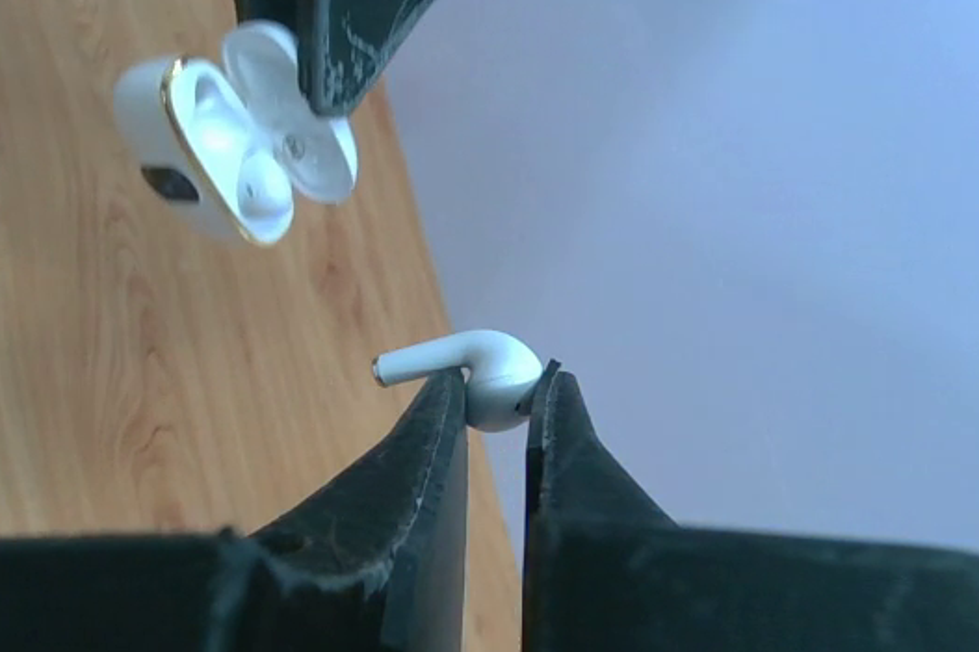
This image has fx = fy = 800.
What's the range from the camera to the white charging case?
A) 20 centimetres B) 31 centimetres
A

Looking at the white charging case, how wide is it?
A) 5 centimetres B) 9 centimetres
A

